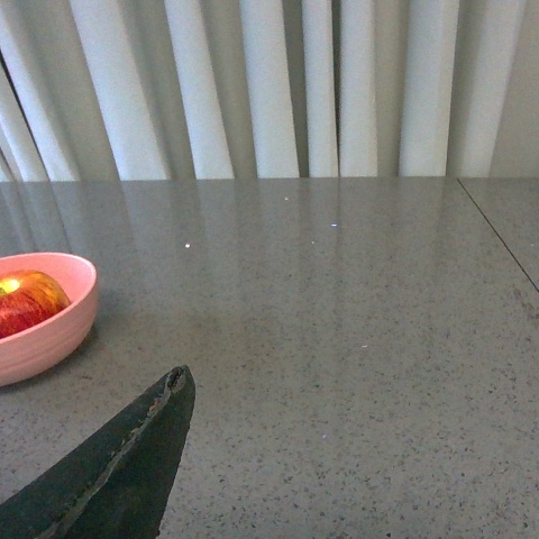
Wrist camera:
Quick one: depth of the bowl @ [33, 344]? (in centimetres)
29.6
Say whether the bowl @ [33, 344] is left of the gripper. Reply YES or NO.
YES
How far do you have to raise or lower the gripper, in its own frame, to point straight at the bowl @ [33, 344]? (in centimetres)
11.8 down
